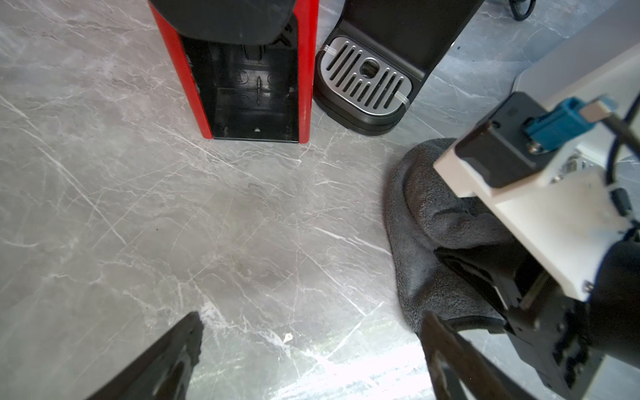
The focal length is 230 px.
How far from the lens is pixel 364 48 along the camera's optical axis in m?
0.263

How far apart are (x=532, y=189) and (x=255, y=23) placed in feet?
0.466

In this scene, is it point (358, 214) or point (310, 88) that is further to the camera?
point (358, 214)

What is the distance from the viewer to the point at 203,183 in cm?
21.3

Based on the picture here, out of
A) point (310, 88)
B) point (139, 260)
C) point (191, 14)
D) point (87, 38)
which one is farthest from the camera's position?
point (87, 38)

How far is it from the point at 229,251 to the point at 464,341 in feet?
0.590

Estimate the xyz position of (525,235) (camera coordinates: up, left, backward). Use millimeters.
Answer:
(-17, -106, -120)

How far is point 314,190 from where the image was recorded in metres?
0.231

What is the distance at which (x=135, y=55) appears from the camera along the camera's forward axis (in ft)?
0.771

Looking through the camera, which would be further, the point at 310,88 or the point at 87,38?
the point at 87,38

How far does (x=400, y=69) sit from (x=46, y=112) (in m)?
0.363

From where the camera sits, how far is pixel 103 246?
0.186 m

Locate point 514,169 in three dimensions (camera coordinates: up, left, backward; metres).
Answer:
(0.014, -0.094, -0.112)

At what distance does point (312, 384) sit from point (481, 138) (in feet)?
0.674

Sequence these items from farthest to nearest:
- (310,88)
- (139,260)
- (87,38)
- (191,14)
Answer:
(87,38) > (139,260) > (310,88) > (191,14)

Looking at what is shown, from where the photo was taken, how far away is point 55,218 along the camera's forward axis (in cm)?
18.5

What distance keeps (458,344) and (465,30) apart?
408mm

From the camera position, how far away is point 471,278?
0.181m

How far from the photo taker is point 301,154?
23.8cm

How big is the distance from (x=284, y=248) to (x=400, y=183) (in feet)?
0.431

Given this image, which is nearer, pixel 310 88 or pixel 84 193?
pixel 310 88

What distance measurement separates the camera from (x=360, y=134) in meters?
0.258

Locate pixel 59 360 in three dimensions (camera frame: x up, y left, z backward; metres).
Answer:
(-0.112, 0.194, -0.163)
